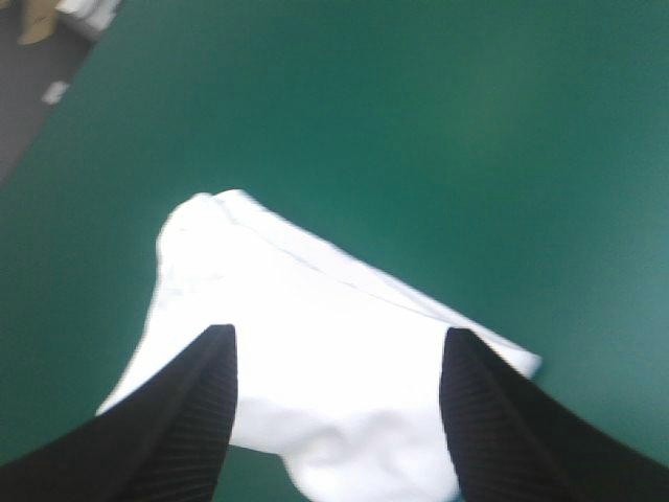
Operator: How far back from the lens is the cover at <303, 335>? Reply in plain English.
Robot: I'd say 32.8 cm.
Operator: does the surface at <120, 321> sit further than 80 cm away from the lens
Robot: No
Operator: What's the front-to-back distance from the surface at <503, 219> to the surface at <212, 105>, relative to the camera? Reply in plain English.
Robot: It's 18.2 cm deeper.
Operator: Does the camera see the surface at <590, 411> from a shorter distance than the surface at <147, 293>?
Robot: Yes
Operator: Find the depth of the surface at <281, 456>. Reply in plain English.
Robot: About 31.9 cm.
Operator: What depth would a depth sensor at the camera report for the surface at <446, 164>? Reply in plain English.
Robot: Looks like 32.3 cm.
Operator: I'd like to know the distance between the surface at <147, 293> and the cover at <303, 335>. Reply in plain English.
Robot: 17.9 cm or so.
